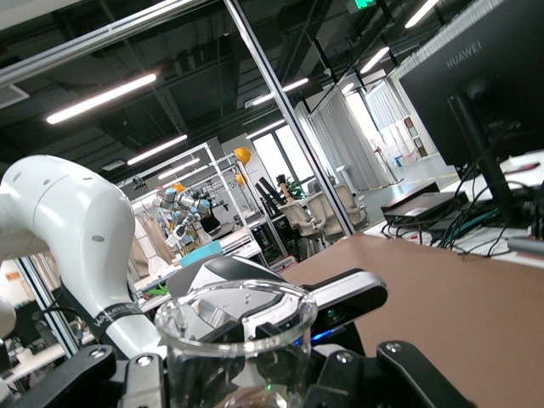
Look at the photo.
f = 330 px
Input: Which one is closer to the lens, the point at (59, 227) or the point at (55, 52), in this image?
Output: the point at (59, 227)
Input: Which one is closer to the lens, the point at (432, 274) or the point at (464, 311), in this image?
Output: the point at (464, 311)
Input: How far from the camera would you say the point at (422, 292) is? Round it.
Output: approx. 65 cm
